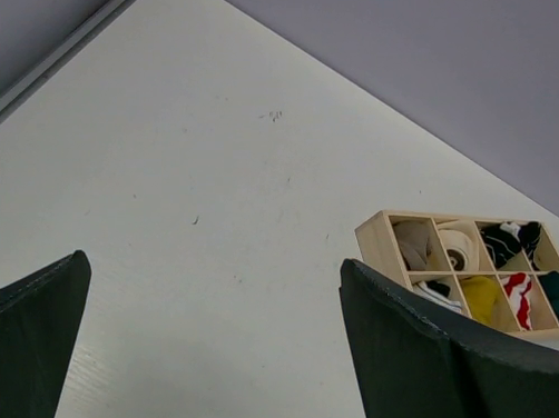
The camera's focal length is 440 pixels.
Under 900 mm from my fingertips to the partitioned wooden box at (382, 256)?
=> Yes
